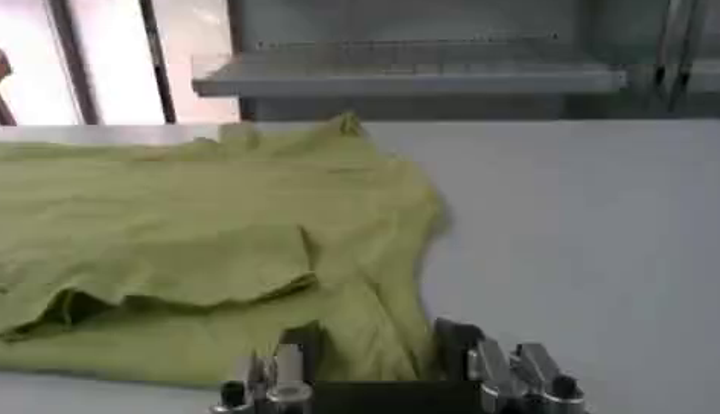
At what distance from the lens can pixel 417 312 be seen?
24.1 cm

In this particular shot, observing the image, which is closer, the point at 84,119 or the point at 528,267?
the point at 528,267

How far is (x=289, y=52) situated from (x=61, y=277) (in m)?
1.136

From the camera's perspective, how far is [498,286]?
10.37 inches

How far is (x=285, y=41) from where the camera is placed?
55.59 inches

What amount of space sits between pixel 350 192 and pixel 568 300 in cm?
18.0

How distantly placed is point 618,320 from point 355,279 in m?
0.131

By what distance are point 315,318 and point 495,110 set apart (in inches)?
48.87

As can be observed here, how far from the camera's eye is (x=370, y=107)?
141.3 centimetres

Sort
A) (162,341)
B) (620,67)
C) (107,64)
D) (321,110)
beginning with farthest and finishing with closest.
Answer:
(107,64) → (321,110) → (620,67) → (162,341)

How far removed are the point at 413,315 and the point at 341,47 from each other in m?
1.187

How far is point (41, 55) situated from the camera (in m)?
1.793

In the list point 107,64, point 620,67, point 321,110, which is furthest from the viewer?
point 107,64

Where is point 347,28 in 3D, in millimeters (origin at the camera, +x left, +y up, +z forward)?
(32, 478, 1377)

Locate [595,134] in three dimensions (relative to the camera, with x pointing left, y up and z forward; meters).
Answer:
(-0.225, 0.069, 0.479)

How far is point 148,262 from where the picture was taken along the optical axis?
11.19 inches

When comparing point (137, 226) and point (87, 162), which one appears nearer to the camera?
point (137, 226)

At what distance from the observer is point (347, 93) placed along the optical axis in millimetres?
1072

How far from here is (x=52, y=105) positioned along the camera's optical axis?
187.0 cm

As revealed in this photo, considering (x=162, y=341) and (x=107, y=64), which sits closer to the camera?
(x=162, y=341)

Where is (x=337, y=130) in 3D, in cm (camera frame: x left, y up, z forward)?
(2.2, 7.5, 50.2)

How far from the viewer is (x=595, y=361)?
210 mm

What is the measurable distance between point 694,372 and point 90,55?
6.447 feet
